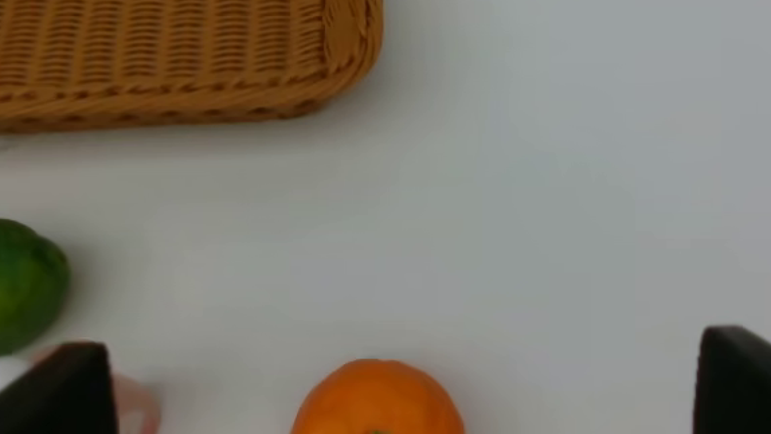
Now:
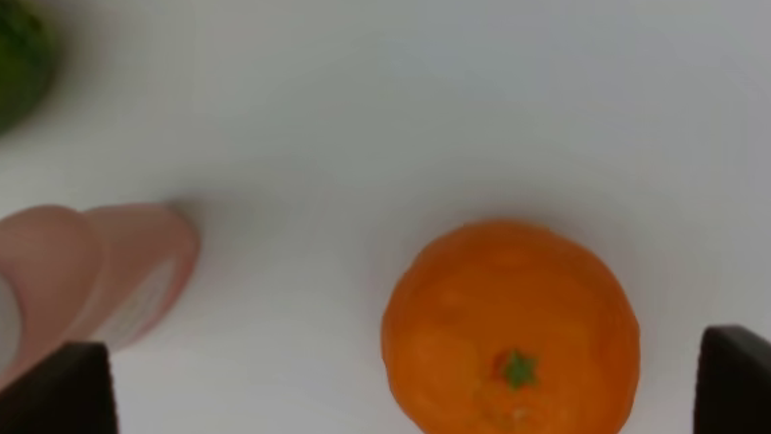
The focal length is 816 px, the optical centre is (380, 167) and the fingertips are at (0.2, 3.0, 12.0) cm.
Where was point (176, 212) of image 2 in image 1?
[147, 389]
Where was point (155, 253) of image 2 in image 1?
[131, 398]
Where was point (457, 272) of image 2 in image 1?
[335, 389]
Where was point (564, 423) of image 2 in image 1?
out of view
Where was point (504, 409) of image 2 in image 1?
out of view
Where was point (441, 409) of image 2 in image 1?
out of view
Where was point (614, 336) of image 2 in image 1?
[440, 418]
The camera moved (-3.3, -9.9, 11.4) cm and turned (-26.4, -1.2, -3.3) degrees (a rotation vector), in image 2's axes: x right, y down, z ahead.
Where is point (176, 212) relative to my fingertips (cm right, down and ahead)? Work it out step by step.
In image 1: (147, 389)
Lens distortion: small
Without the rotation = (147, 389) rotated by (26.4, 1.2, 3.3) degrees = (167, -7)
Disparity in y = -7 - 212 = -219 px
Pixels from centre = -7 - 167 = -174 px
Depth = (focal length · move down - pixels from centre · move ahead) / disparity = (816 · (-9.9) - (-174) · 11.4) / (-219) = (-8078.4 - (-1983.6)) / (-219) = -6094.8 / (-219) = 27.8 cm
Right of the camera = (x - centre x) · depth / focal length = (176 - 380) · 27.8 / 816 = -7.0 cm
Down from the camera = (y - centre y) · depth / focal length = (212 - 167) · 27.8 / 816 = 1.5 cm
Offset = (right, down, depth) - fingertips = (-7.0, 1.5, 27.8) - (0.2, 3.0, 12.0) = (-7.2, -1.5, 15.8) cm
Between the fingers? no
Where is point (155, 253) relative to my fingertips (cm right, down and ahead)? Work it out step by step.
In image 1: (131, 398)
Lens distortion: small
Without the rotation = (131, 398) rotated by (26.4, 1.2, 3.3) degrees = (152, 0)
Disparity in y = 0 - 253 = -253 px
Pixels from centre = 0 - 167 = -167 px
Depth = (focal length · move down - pixels from centre · move ahead) / disparity = (816 · (-9.9) - (-167) · 11.4) / (-253) = (-8078.4 - (-1903.8)) / (-253) = -6174.6 / (-253) = 24.4 cm
Right of the camera = (x - centre x) · depth / focal length = (155 - 380) · 24.4 / 816 = -6.7 cm
Down from the camera = (y - centre y) · depth / focal length = (253 - 167) · 24.4 / 816 = 2.6 cm
Offset = (right, down, depth) - fingertips = (-6.7, 2.6, 24.4) - (0.2, 3.0, 12.0) = (-6.9, -0.4, 12.4) cm
Between the fingers? no
